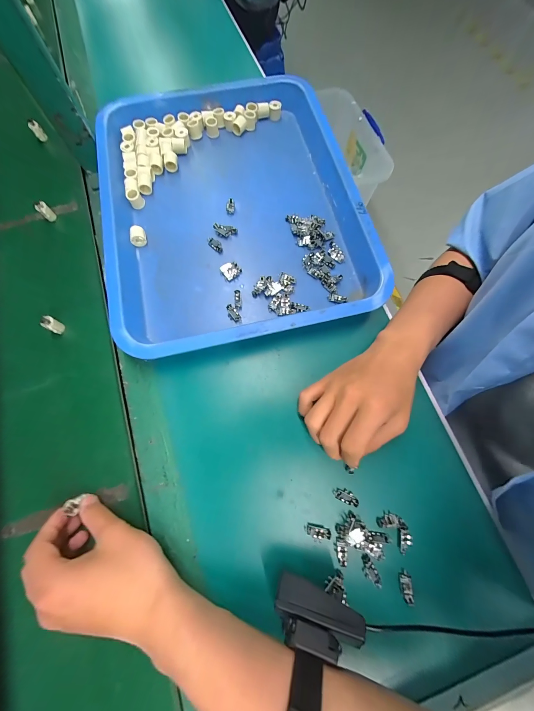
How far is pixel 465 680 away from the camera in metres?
0.24

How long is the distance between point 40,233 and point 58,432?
0.30 meters

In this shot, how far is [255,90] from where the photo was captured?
42.7 cm

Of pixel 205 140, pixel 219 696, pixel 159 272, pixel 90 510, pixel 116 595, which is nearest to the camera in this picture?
pixel 219 696

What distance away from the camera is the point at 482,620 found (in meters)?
0.26

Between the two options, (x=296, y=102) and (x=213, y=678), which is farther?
(x=296, y=102)

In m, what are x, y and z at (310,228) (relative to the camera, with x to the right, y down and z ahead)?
(0.061, -0.177, 0.359)

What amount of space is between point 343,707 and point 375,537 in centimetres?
12.4

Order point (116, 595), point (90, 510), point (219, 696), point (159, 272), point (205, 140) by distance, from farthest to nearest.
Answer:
1. point (205, 140)
2. point (159, 272)
3. point (90, 510)
4. point (116, 595)
5. point (219, 696)

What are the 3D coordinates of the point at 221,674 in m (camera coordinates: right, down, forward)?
(-0.030, 0.209, 0.168)

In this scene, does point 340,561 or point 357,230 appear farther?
point 357,230

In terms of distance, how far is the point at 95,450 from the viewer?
29.6 centimetres

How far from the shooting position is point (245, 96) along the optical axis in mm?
433

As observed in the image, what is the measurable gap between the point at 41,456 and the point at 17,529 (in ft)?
0.24

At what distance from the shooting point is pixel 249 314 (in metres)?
0.34

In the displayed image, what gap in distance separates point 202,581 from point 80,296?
371 mm

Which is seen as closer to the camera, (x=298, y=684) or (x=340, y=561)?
(x=298, y=684)

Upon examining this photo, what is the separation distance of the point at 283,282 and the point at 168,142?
0.30m

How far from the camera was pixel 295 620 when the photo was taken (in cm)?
19.7

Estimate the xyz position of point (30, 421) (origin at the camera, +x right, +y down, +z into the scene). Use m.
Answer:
(-0.276, 0.077, 0.300)

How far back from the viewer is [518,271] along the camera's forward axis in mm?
236

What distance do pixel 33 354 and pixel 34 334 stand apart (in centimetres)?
2.8

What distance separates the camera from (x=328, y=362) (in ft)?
1.19
